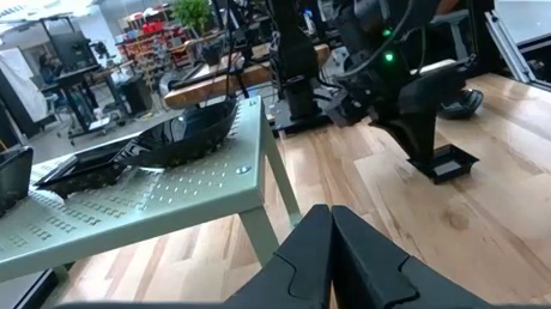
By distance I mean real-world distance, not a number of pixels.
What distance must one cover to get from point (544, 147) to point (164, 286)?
0.491 metres

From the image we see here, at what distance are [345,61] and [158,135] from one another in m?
0.231

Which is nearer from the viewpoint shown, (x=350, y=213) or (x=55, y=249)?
(x=350, y=213)

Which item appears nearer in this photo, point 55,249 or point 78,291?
point 55,249

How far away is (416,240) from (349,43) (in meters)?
0.227

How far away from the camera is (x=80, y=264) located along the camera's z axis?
0.579 meters

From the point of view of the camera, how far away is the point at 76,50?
157.71 inches

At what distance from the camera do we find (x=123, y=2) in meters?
4.288

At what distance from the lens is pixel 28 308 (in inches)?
19.40

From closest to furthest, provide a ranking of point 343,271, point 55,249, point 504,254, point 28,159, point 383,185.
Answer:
point 343,271 → point 55,249 → point 504,254 → point 28,159 → point 383,185

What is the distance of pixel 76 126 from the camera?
395.5 centimetres

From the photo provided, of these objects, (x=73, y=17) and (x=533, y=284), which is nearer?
(x=533, y=284)

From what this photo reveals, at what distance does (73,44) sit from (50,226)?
4294 millimetres

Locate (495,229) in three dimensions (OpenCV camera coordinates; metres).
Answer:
(0.212, 0.072, 0.357)

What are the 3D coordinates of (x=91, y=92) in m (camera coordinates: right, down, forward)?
(-1.843, -0.620, 4.024)

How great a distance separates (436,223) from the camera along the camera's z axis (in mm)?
394

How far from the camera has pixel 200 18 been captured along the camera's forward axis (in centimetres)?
314.9

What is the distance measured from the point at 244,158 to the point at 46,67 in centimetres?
435.5

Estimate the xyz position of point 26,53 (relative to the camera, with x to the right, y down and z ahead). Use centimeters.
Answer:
(-243.1, -99.2, 395.1)

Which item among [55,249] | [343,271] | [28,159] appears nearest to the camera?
[343,271]

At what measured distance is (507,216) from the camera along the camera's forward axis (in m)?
0.367

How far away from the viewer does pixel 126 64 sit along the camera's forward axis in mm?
4105

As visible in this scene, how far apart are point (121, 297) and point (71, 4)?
4507 mm
